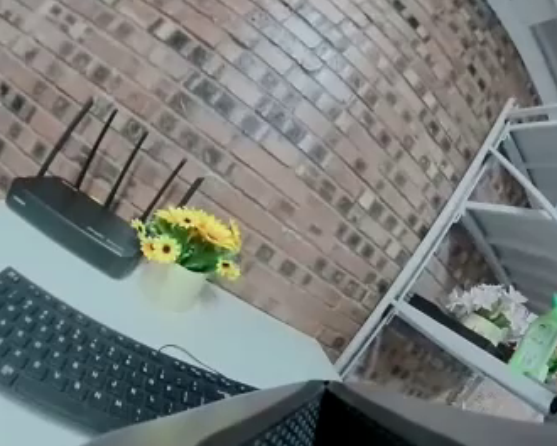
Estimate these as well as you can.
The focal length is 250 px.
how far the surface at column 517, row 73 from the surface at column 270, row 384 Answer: 1.580 meters.
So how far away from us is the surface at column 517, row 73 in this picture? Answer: 0.824 meters.
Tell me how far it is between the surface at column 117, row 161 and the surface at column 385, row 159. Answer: 0.734 meters.
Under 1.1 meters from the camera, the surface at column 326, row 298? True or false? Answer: True.
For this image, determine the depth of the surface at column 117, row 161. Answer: 0.590 meters.
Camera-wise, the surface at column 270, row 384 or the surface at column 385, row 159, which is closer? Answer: The surface at column 270, row 384.
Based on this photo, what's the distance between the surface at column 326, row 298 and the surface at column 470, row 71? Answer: 1.024 meters.
